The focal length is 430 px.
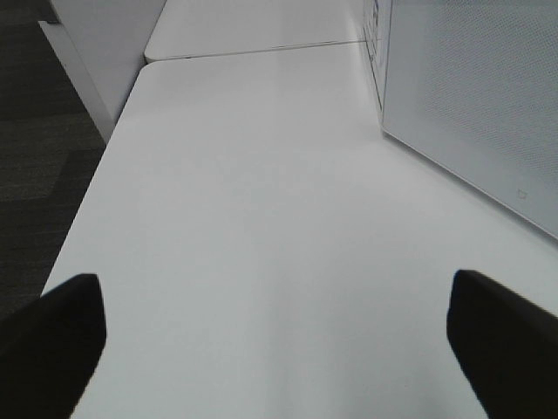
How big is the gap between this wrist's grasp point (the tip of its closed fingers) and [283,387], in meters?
0.251

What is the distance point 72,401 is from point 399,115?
0.443 meters

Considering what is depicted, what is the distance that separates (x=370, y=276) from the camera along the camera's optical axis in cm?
40.0

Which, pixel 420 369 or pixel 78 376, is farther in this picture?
pixel 420 369

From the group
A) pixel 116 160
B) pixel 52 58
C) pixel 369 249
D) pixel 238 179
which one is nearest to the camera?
pixel 369 249

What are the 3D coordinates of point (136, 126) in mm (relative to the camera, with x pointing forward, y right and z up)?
(603, -197, 90)

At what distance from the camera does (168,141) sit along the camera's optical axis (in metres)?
0.571

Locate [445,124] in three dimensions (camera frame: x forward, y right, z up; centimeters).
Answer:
(41.5, 16.2, 6.4)

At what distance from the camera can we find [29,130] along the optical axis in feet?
5.872

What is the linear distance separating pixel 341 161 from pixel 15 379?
451 millimetres

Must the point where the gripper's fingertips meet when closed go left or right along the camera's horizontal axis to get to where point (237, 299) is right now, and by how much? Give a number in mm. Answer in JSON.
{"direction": "left", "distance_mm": 37}

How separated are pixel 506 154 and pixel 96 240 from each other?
0.408 m

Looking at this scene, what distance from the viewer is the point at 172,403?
0.342 metres

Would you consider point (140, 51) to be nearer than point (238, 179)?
No

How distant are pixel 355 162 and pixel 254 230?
0.484ft

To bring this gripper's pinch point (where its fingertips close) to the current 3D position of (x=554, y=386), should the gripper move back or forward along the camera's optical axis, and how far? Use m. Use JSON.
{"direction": "back", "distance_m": 0.040}

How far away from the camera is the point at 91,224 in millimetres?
484

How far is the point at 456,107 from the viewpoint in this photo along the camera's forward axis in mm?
392

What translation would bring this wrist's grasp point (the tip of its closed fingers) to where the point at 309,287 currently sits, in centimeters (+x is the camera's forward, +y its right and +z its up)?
(27.7, 3.0, -5.8)

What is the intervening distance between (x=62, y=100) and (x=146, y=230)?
5.632 ft

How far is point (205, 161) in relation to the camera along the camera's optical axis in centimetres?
53.5

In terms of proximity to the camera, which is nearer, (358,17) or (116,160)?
(116,160)

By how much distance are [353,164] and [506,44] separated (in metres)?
0.217

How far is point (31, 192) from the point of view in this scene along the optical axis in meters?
1.525

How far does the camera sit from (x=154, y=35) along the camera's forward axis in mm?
780

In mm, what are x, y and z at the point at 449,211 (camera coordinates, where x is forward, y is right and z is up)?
(440, 175, -21)

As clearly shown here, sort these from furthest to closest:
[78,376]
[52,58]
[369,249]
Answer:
[52,58], [369,249], [78,376]
